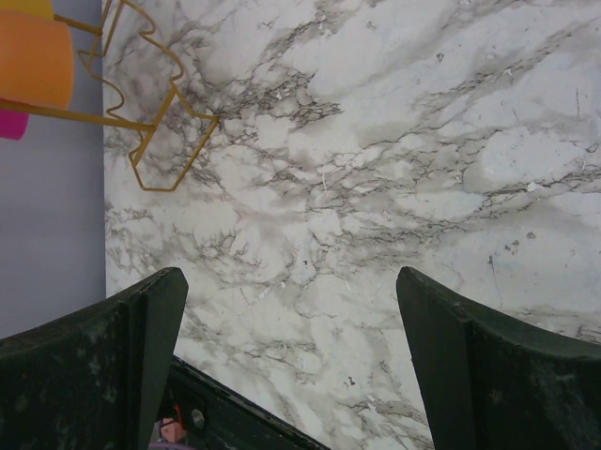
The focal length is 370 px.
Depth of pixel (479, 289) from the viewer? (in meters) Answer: I'd say 0.309 m.
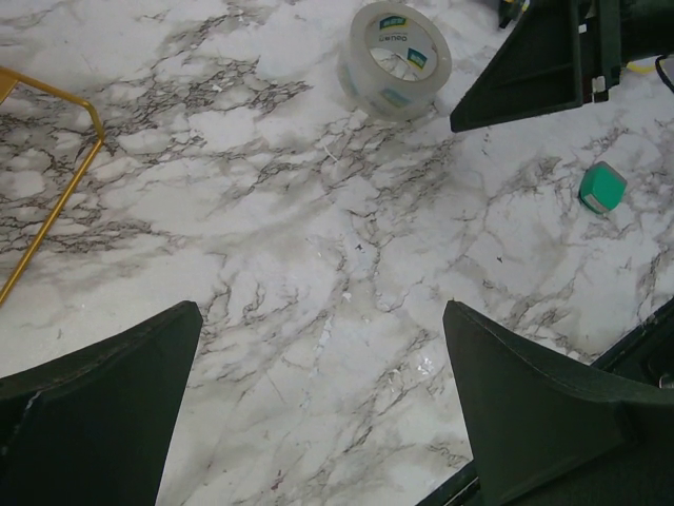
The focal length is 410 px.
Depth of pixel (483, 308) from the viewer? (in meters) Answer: I'd say 0.402 m.
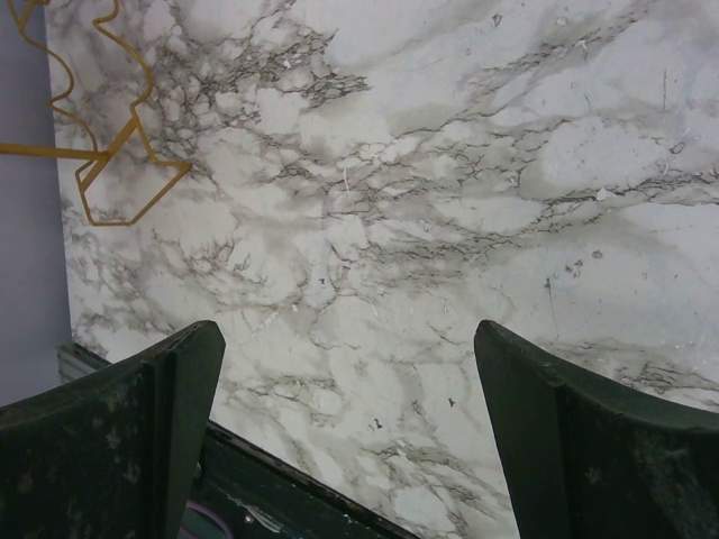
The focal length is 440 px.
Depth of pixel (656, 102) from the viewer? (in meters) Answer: I'd say 0.248 m.
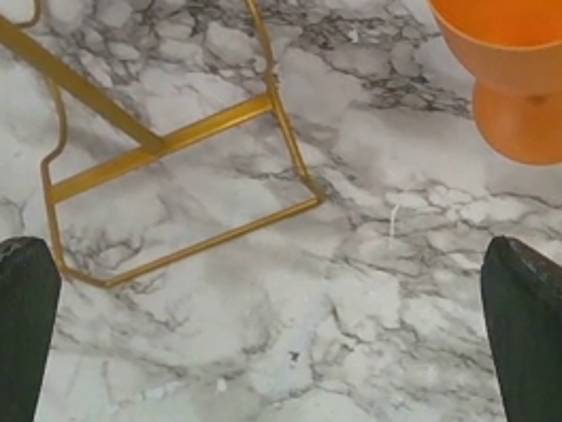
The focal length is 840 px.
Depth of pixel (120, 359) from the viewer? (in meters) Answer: I'd say 0.513 m.
